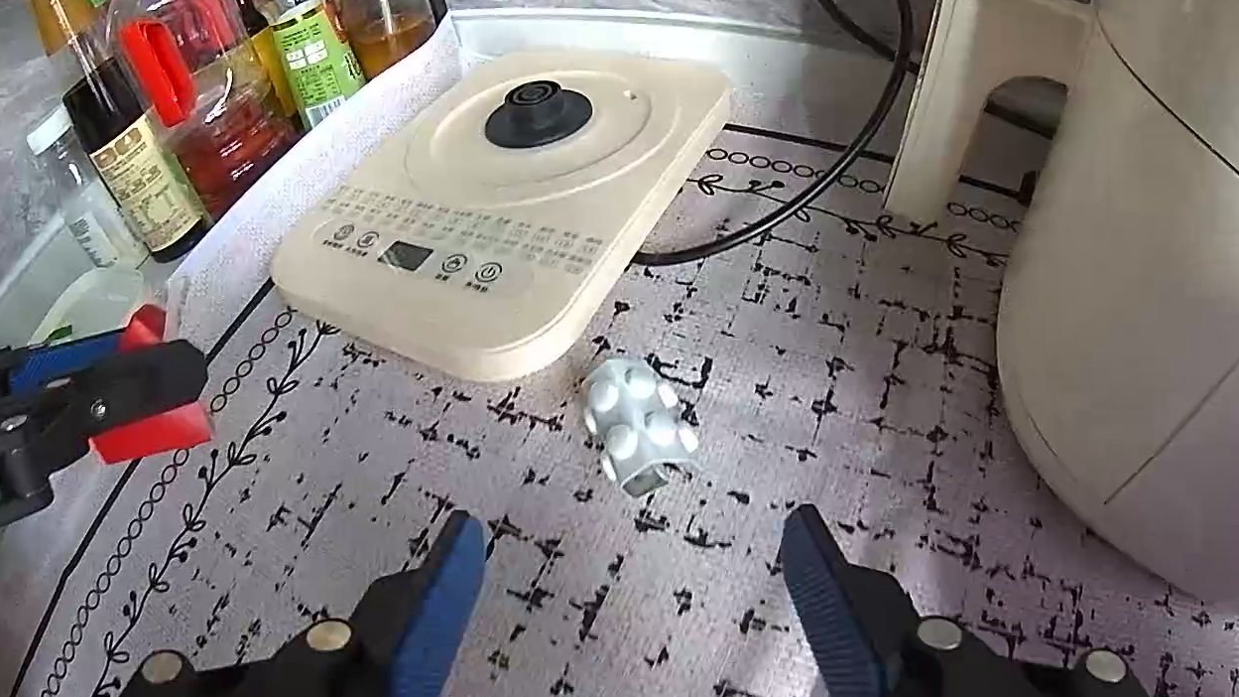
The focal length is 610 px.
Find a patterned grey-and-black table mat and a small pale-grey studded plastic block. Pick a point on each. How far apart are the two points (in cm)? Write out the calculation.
Patterned grey-and-black table mat: at (729, 671), depth ≈ 15.9 cm
Small pale-grey studded plastic block: at (640, 424), depth ≈ 18.9 cm
Offset in the image plane ≈ 7.5 cm
Depth offset = 18.9 - 15.9 = 3.0 cm
Distance = sqrt(offset in the image plane^2 + depth offset^2) = sqrt(7.5^2 + 3.0^2) = 8.1 cm
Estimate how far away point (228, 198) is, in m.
0.29
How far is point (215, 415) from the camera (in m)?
0.24
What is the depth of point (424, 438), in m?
0.22
